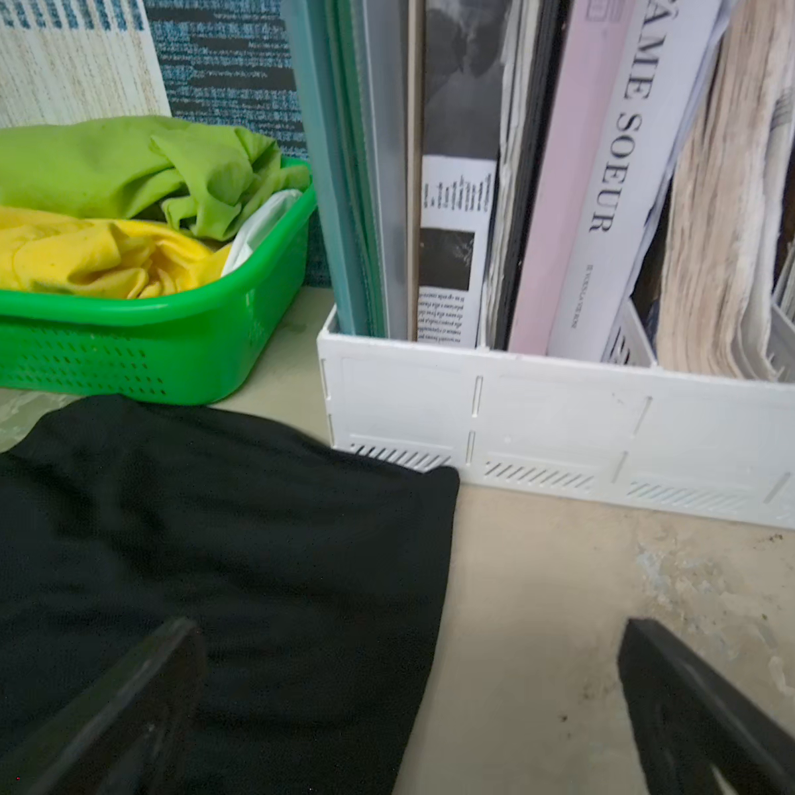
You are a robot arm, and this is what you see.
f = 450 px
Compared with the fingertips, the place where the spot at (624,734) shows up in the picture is lower.
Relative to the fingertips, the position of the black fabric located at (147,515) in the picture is higher.
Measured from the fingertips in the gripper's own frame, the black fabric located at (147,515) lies 0.148 m to the left, 0.077 m down and 0.128 m forward.
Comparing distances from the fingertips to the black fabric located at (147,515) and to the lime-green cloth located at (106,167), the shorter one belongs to the black fabric.
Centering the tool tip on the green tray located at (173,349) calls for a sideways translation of 0.145 m to the left.
